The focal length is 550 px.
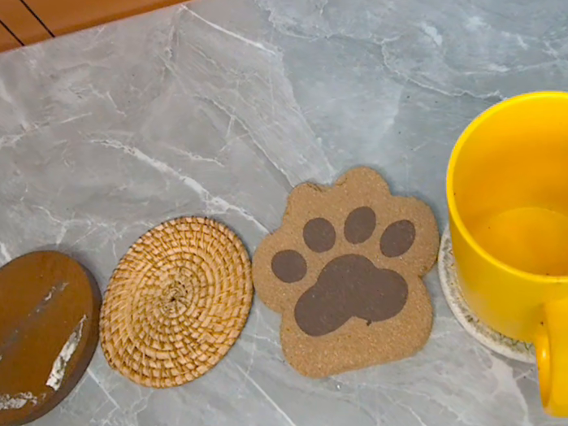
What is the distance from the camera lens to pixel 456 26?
1.279 feet

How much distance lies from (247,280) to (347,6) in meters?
0.223

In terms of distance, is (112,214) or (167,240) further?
(112,214)

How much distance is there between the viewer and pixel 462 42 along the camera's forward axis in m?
0.381

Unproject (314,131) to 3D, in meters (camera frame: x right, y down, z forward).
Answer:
(0.023, -0.055, 0.391)

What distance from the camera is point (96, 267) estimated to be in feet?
1.320

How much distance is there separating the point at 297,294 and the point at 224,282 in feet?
0.166

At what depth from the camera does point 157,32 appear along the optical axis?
1.625 feet

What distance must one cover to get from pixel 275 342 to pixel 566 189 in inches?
7.22

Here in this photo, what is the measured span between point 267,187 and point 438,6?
183 mm

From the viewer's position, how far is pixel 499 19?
380mm

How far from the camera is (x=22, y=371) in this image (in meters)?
0.370

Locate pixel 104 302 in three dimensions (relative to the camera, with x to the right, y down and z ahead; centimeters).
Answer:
(-11.6, 5.5, 38.0)

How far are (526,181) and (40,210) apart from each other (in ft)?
1.169

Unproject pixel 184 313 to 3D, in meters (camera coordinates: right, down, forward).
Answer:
(-0.061, 0.059, 0.357)

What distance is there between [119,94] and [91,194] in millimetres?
89

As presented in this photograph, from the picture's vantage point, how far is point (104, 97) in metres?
0.478

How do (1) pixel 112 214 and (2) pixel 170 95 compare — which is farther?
(2) pixel 170 95

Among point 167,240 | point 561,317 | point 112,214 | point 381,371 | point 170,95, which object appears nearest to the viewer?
point 561,317

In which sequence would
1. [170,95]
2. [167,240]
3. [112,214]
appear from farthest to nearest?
[170,95] > [112,214] > [167,240]

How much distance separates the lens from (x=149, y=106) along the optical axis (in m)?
0.457

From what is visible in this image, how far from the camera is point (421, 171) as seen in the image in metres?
0.348

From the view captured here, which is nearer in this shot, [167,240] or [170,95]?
[167,240]
